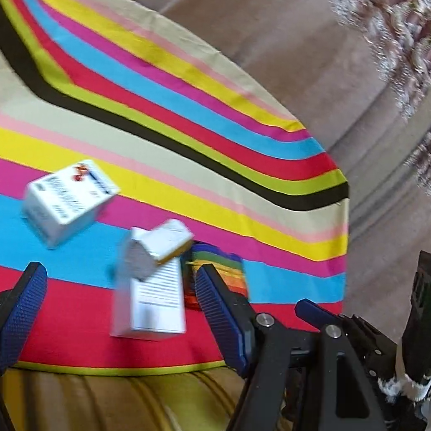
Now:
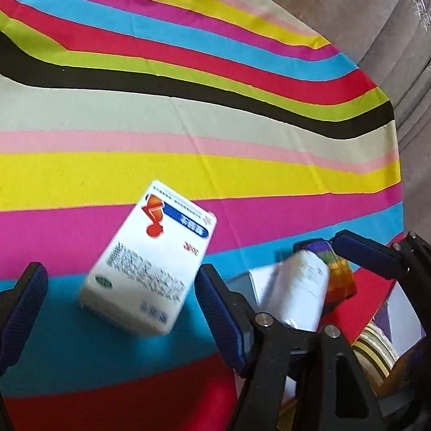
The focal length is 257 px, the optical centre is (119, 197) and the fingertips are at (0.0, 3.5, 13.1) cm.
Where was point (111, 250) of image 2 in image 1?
[49, 177]
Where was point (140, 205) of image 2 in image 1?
[75, 165]
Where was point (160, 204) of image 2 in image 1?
[87, 169]
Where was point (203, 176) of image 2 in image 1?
[131, 184]
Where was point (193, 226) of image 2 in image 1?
[101, 186]
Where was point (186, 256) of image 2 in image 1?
[89, 196]
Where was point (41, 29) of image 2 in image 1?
[59, 62]
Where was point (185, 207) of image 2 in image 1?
[101, 176]
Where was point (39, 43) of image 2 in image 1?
[54, 72]
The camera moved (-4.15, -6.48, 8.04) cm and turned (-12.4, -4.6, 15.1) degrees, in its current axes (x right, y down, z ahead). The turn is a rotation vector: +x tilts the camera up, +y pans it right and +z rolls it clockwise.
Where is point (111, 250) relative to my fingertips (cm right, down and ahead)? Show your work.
Same point in image 1: (49, 177)
Lens distortion: small
Corrected for the turn = (49, 177) rotated by (12.4, 4.6, -15.1) degrees = (58, 138)
Disparity in y = 138 - 250 = -112 px
Pixels from centre = 138 - 197 = -59 px
Depth = (focal length * move down - pixels from centre * move ahead) / disparity = (257 * (-6.48) - (-59) * 8.04) / (-112) = (-1665.36 - (-474.36)) / (-112) = -1191 / (-112) = 10.6 cm
Right of the camera = (x - centre x) * depth / focal length = (111 - 119) * 10.6 / 257 = -0.3 cm
Down from the camera = (y - centre y) * depth / focal length = (250 - 197) * 10.6 / 257 = 2.2 cm
From the fingertips = (right, down, depth) - fingertips = (-0.3, 2.2, 10.6) - (0.0, 3.5, 13.1) = (-0.3, -1.3, -2.5) cm
Would the fingertips close on that exact spot? no
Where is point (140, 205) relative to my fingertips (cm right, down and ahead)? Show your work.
Same point in image 1: (75, 165)
Lens distortion: small
Corrected for the turn = (75, 165) rotated by (12.4, 4.6, -15.1) degrees = (80, 118)
Disparity in y = 118 - 205 = -87 px
Pixels from centre = 118 - 197 = -79 px
Depth = (focal length * move down - pixels from centre * move ahead) / disparity = (257 * (-6.48) - (-79) * 8.04) / (-87) = (-1665.36 - (-635.16)) / (-87) = -1030.2 / (-87) = 11.8 cm
Right of the camera = (x - centre x) * depth / focal length = (140 - 119) * 11.8 / 257 = 1.0 cm
Down from the camera = (y - centre y) * depth / focal length = (205 - 197) * 11.8 / 257 = 0.4 cm
From the fingertips = (right, down, depth) - fingertips = (1.0, 0.4, 11.8) - (0.0, 3.5, 13.1) = (1.0, -3.1, -1.3) cm
Would the fingertips close on that exact spot? no
